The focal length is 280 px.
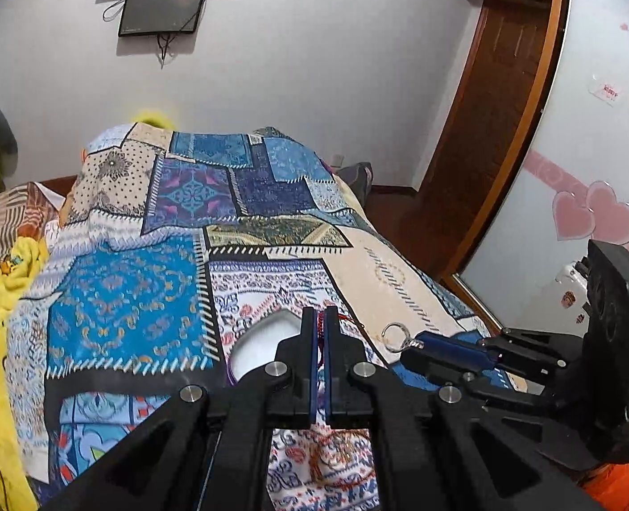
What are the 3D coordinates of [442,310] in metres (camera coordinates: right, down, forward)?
(0.201, 0.088, 0.394)

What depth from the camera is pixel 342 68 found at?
53.87 inches

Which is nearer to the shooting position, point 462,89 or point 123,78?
point 123,78

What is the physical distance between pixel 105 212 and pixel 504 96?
2212 millimetres

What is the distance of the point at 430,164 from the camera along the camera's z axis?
2.07m

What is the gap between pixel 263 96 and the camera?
131.9 cm

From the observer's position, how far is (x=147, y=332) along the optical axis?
246 mm

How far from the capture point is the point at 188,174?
59.6 cm

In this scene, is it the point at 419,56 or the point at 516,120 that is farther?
the point at 419,56

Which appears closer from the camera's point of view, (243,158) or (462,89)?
(243,158)

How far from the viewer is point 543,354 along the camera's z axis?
0.12 meters

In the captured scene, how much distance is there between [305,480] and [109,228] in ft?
1.66

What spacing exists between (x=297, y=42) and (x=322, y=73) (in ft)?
0.83

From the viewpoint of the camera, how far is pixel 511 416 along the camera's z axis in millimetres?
89

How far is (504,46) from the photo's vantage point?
46.09 inches

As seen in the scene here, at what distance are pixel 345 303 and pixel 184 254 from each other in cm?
24.2

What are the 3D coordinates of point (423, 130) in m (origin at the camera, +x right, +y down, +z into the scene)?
(0.879, -1.011, 1.935)
